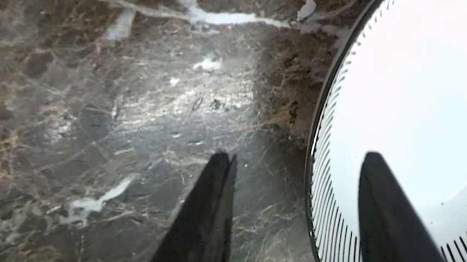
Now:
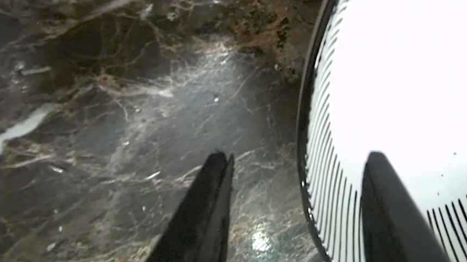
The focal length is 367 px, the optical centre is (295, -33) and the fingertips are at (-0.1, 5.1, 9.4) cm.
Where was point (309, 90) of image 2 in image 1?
[313, 151]
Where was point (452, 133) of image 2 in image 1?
[437, 185]
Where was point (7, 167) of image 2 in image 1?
[104, 220]
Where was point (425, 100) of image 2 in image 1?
[410, 159]
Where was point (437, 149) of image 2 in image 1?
[427, 200]
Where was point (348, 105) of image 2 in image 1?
[349, 171]
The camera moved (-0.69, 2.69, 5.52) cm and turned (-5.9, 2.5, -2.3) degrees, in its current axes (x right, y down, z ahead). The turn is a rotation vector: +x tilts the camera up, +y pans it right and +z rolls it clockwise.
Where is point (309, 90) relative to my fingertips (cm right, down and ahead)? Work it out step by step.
Match in image 1: (313, 151)
Lens distortion: small, but non-square pixels can throw off triangulation
Estimated depth ≈ 10.1 cm
Right of the camera ≈ 0.4 cm
Down from the camera ≈ 3.2 cm
Offset = (right, down, depth) − fingertips = (0.4, 3.2, 10.1) − (-0.1, 5.1, 9.4) = (0.5, -1.9, 0.7) cm
Would the fingertips close on that exact spot? maybe
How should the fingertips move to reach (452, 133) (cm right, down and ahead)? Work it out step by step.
Match in image 1: (437, 185)
Lens distortion: small
Corrected for the turn = (437, 185) rotated by (5.9, -2.5, 2.3) degrees = (404, 139)
Parallax in x = 404 − 452 = -48 px
Pixels from centre = 404 − 295 = 109 px
Depth = (focal length × move right − pixels from centre × move ahead) / parallax = (367 × (-0.69) − 109 × 5.52) / (-48) = (-253.23 − 601.68) / (-48) = -854.91 / (-48) = 17.8 cm
Right of the camera ≈ 7.6 cm
Down from the camera ≈ 7.5 cm
Offset = (right, down, depth) − fingertips = (7.6, 7.5, 17.8) − (-0.1, 5.1, 9.4) = (7.7, 2.4, 8.4) cm
Would the fingertips close on that exact spot? no
